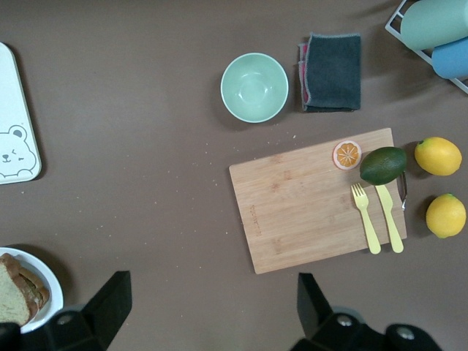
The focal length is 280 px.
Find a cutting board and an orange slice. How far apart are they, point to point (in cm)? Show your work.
Cutting board: at (301, 216), depth ≈ 57.9 cm
Orange slice: at (346, 153), depth ≈ 55.5 cm
Difference across the image ≈ 15.2 cm
Depth difference = 57.9 - 55.5 = 2.4 cm
Distance = √(difference across the image² + depth difference²) = √(15.2² + 2.4²) = 15.4 cm
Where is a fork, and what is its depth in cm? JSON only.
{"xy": [361, 199], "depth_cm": 56.4}
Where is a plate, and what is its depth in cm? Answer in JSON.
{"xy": [28, 261], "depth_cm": 57.8}
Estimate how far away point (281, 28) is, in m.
0.53
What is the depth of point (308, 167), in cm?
56.3
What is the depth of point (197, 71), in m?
0.55
